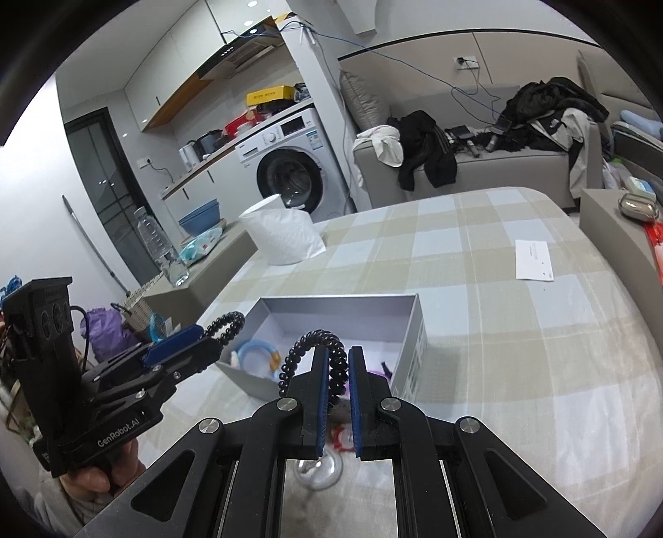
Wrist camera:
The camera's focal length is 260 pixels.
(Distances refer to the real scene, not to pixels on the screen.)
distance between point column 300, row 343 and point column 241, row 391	17 centimetres.
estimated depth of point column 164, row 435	23 centimetres.
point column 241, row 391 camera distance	26 centimetres.
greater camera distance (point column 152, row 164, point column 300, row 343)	Point column 152, row 164.
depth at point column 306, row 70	101 centimetres.
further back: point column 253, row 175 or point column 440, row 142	Point column 253, row 175.
